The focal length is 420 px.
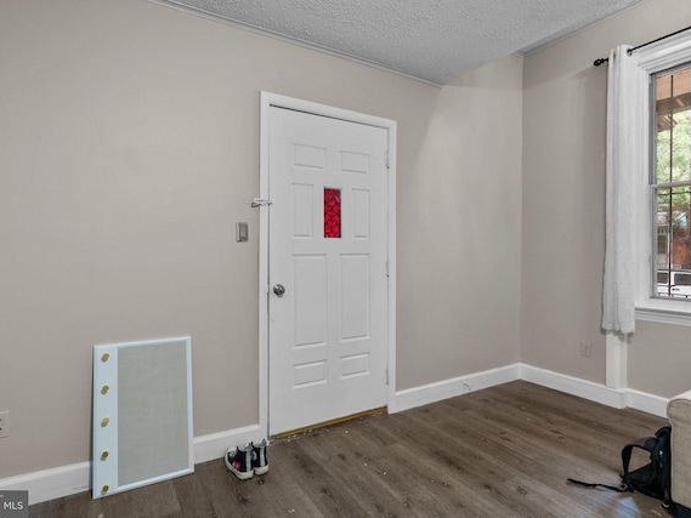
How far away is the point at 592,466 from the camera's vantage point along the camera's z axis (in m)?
2.41

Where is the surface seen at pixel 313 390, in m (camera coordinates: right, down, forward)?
(-0.22, 0.91, 2.87)

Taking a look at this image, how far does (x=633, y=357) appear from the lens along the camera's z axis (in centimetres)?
328

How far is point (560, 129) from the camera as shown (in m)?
3.70

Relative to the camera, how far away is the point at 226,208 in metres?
2.53

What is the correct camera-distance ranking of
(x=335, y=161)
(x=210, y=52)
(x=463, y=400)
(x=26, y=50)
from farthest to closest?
(x=463, y=400) > (x=335, y=161) > (x=210, y=52) > (x=26, y=50)

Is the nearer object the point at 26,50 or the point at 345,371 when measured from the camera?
the point at 26,50

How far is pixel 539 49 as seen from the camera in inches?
151

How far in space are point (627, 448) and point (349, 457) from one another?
148 centimetres

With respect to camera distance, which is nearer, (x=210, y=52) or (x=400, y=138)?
(x=210, y=52)

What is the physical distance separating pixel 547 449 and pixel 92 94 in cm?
332

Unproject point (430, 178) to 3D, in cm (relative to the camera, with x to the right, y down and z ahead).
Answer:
(69, -66, 343)

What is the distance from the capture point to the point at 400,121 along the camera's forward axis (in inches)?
128

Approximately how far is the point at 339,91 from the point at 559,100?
2.07 m

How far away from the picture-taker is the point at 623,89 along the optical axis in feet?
10.3

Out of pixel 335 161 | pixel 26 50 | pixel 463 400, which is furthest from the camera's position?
pixel 463 400

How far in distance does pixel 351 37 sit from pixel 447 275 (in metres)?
1.99

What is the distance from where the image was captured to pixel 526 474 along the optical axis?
2319mm

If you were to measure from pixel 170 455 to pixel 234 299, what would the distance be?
0.94 metres

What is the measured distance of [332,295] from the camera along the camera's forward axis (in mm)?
2950

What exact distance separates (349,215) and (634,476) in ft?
7.22

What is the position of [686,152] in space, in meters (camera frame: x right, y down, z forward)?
(2.44, -0.77, 3.05)

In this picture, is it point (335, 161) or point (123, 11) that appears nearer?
point (123, 11)
